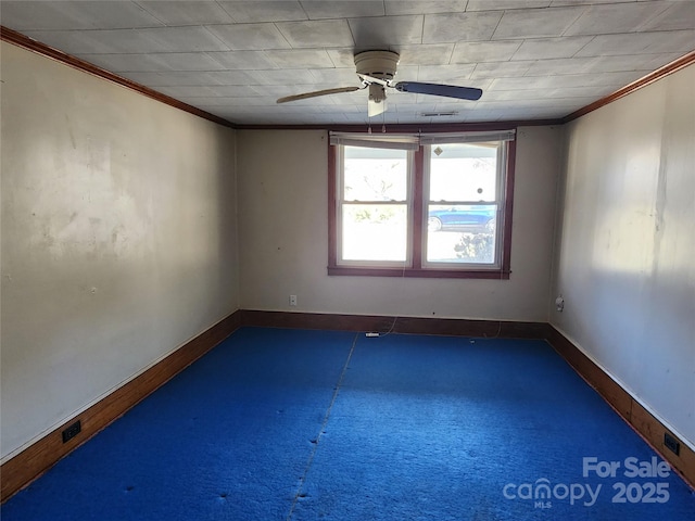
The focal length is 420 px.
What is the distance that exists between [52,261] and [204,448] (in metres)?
1.37

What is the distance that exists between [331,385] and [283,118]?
8.51 feet

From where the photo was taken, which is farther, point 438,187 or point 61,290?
point 438,187

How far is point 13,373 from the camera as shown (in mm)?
2096

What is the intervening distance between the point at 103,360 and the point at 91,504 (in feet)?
3.10

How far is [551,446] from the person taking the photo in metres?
2.52

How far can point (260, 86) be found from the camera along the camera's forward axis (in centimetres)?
293

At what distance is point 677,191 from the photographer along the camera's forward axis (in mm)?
2383

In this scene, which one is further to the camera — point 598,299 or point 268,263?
point 268,263

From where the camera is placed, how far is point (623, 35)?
1976 millimetres

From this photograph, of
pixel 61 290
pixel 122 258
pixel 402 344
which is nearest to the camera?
pixel 61 290

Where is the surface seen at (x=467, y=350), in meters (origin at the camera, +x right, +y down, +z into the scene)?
(1.19, 0.89, 4.16)

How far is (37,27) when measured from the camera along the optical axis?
1.94 metres

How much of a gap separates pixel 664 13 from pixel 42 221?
3103mm

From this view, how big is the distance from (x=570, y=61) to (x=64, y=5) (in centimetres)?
251

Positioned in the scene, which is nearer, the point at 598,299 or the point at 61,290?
the point at 61,290

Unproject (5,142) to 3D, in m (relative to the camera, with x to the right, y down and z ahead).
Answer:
(-1.65, -0.57, 2.01)

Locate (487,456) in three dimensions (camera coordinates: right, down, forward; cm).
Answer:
(82, 115, 244)

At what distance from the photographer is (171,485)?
2174 mm

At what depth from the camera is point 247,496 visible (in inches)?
82.8

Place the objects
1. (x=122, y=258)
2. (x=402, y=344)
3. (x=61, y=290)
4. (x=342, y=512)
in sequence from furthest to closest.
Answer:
(x=402, y=344), (x=122, y=258), (x=61, y=290), (x=342, y=512)

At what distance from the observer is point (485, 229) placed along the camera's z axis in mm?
4492

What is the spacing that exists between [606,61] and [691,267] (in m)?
1.22
